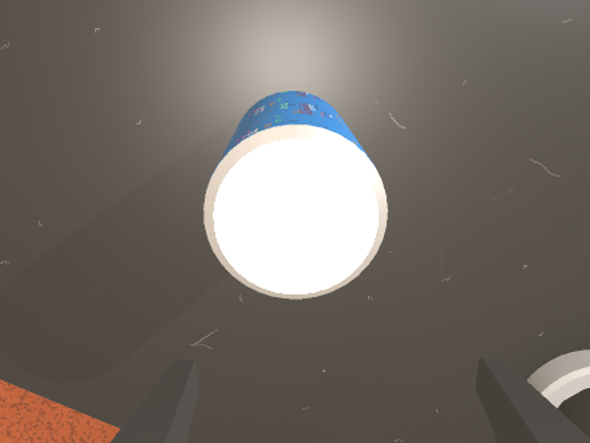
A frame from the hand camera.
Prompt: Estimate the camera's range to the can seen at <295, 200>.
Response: around 182 mm

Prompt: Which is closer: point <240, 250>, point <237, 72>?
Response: point <240, 250>

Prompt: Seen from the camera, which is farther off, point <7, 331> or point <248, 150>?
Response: point <7, 331>

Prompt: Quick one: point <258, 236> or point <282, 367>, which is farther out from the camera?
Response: point <282, 367>

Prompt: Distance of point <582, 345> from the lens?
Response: around 347 mm

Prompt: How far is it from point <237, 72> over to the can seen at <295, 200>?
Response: around 130 mm

